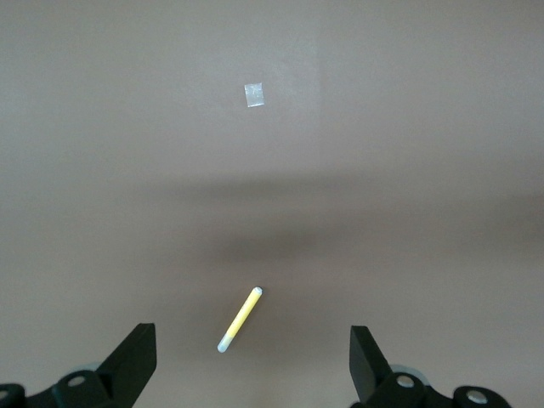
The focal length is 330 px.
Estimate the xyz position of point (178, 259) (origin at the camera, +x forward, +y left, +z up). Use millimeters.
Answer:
(524, 153, -83)

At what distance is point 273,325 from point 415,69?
1.477 feet

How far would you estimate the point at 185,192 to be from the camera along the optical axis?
49.7cm

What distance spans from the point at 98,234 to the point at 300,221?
1.039ft

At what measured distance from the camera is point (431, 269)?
53.1 centimetres

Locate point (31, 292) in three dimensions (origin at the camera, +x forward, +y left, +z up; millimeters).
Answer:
(538, 400, -140)

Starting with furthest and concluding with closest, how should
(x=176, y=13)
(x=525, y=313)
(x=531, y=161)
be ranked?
(x=525, y=313) → (x=531, y=161) → (x=176, y=13)

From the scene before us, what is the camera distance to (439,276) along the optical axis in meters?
0.53

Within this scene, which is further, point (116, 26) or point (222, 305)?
point (222, 305)

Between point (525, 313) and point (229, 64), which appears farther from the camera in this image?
point (525, 313)

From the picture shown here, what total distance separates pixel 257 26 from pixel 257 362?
0.53m

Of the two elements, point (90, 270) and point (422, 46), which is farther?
point (90, 270)

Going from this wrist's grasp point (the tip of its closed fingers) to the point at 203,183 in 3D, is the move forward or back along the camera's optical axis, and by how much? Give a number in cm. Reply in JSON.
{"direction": "forward", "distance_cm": 32.9}

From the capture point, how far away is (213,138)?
47.6 centimetres

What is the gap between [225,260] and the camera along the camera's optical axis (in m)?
0.53

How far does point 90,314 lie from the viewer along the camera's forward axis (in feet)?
1.80

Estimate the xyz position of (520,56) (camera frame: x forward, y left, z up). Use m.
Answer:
(0.449, -0.337, 0.207)

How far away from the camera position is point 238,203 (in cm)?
50.1

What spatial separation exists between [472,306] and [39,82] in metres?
0.75

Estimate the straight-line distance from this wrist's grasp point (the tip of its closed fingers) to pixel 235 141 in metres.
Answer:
0.35

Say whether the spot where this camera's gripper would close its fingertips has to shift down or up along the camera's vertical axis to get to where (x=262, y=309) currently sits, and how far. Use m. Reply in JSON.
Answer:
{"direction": "down", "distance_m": 0.108}

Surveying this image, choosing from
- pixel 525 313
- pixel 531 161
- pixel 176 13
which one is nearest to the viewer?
pixel 176 13

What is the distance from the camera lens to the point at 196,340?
0.56 meters

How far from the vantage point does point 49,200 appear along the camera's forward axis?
0.50 metres

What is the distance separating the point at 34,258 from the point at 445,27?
2.297ft

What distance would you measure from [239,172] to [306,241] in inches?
5.91

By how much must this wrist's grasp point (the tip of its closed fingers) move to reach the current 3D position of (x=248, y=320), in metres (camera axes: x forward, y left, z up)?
(0.389, 0.033, -0.128)
